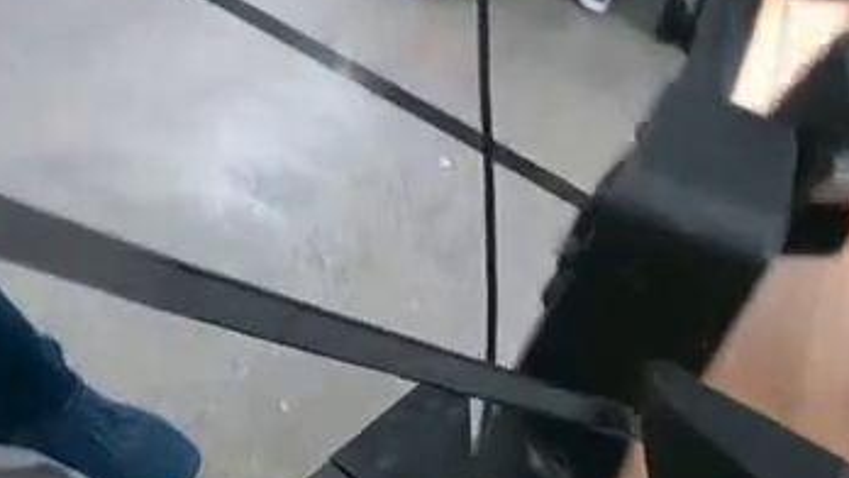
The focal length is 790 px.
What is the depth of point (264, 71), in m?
1.476
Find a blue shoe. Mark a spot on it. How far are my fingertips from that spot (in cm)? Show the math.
Where the fingertips would meet: pixel (558, 386), depth: about 10.9 cm
Blue shoe: pixel (113, 445), depth: about 81.9 cm
Forward = object depth - fingertip depth = 81.9 - 10.9 = 71.0 cm
Right of the fingertips: about -39.4 cm
Down from the fingertips: about 18.3 cm
Distance = sqrt(forward^2 + right^2 + down^2) = sqrt(71.0^2 + (-39.4)^2 + 18.3^2) = 83.2 cm
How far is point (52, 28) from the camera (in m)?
1.367
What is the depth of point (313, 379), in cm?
102.4
